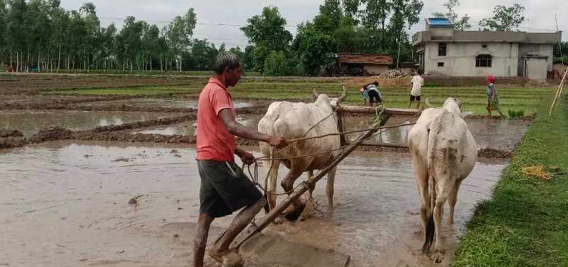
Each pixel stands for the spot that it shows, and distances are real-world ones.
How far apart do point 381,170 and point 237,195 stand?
597cm

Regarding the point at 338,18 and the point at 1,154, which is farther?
the point at 338,18

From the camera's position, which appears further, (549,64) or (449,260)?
(549,64)

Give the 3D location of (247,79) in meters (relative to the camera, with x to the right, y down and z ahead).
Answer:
(-3.45, -5.14, 49.75)

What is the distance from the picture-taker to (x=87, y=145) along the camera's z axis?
14162 millimetres

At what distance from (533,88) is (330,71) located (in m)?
22.3

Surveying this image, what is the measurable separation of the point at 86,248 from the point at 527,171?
7.52m

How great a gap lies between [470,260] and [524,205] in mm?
2572

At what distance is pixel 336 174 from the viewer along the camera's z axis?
33.9ft

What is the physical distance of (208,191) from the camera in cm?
528

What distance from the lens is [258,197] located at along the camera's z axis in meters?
5.32

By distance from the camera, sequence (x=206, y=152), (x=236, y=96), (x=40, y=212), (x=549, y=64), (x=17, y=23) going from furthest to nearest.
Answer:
(x=17, y=23), (x=549, y=64), (x=236, y=96), (x=40, y=212), (x=206, y=152)

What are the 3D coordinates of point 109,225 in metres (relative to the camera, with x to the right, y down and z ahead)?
(-2.32, 1.21, 7.16)

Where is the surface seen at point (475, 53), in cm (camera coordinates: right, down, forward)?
(1826, -762, 4836)

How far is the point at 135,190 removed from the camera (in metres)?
9.07

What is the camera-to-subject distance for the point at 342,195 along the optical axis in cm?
881

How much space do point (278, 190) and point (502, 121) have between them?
12.9 meters

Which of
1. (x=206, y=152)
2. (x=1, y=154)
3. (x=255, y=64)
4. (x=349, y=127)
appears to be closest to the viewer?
(x=206, y=152)

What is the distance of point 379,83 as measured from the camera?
130ft

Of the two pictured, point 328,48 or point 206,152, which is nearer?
point 206,152

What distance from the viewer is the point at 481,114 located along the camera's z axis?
822 inches

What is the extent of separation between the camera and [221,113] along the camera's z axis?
4899 millimetres

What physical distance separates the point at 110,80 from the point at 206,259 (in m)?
49.2
